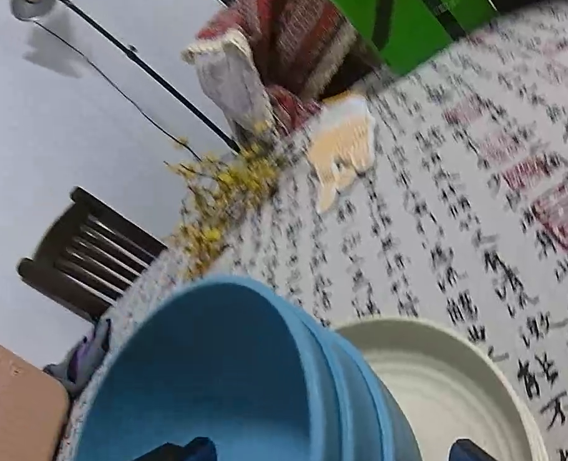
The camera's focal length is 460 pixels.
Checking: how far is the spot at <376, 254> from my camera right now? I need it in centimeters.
Around 37 cm
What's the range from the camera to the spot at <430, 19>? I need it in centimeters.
Around 57 cm
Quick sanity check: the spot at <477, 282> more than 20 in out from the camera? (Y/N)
N
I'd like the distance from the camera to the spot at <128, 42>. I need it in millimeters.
Around 1741 mm
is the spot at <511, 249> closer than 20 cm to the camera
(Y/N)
N
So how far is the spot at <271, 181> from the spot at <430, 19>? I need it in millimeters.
Around 321 mm
